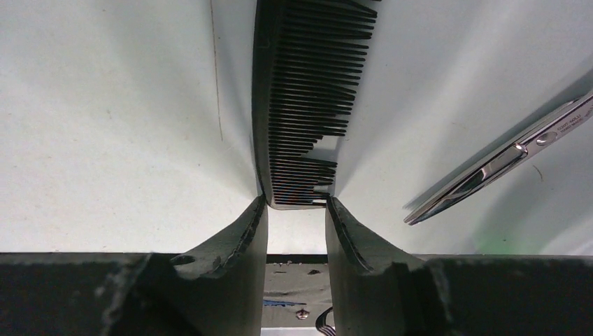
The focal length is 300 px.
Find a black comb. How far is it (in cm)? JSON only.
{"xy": [314, 33], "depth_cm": 9.3}
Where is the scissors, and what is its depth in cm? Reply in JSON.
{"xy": [559, 122], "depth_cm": 11.4}
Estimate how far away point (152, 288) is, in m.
0.04
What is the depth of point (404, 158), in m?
0.13
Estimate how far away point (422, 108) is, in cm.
11.4
